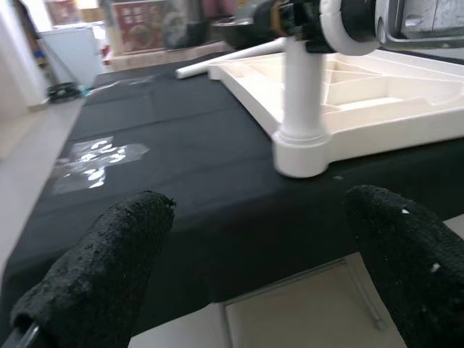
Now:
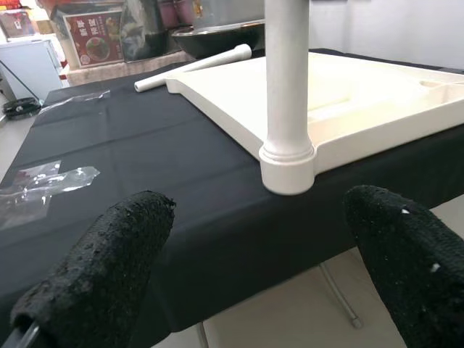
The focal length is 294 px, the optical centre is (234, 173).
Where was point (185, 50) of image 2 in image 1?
[225, 40]
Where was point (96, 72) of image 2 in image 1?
[138, 59]
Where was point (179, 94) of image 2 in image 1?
[219, 81]
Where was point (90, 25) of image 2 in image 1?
[136, 13]
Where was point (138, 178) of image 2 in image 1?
[185, 156]
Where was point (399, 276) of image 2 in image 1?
on the gripper
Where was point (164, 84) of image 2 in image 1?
[205, 71]
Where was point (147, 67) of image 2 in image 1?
[187, 55]
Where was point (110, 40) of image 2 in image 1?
[153, 28]
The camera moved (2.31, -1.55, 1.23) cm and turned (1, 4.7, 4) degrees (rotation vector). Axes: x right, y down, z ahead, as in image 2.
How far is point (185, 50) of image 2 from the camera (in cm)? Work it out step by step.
Same point in image 1: (225, 40)
Lens distortion: small
Corrected for the turn = (225, 40) rotated by (-1, -4.7, -4) degrees = (192, 47)
Shift in x = 192 - 185 = 7 px, too small to triangulate
Depth by eye ≈ 109.0 cm
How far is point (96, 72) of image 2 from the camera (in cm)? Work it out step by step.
Same point in image 1: (138, 59)
Lens distortion: small
Corrected for the turn = (138, 59) rotated by (-1, -4.7, -4) degrees = (103, 69)
Shift in x = 103 - 96 = 7 px, too small to triangulate
Depth by eye ≈ 118.5 cm
